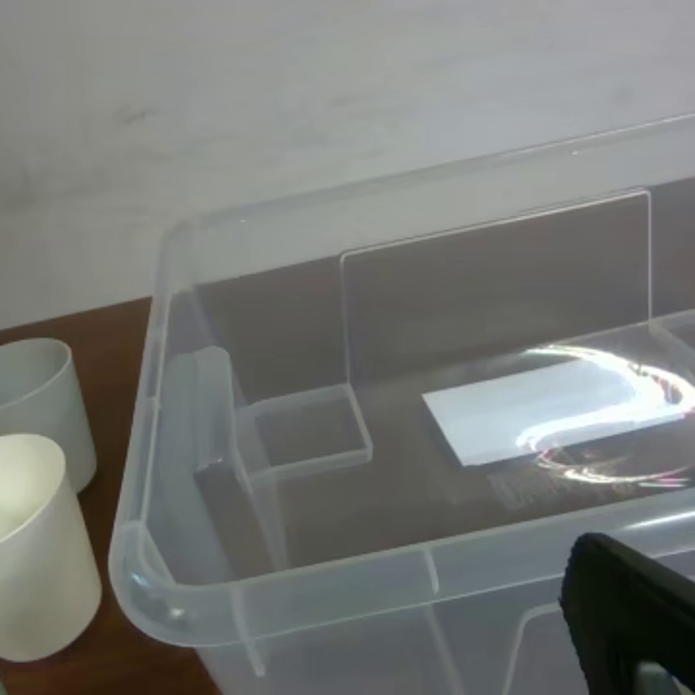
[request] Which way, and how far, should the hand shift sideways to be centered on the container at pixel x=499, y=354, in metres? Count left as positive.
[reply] -0.147
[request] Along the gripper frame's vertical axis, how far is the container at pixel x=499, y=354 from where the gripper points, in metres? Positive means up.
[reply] -0.110
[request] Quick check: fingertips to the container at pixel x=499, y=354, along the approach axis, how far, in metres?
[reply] 0.295
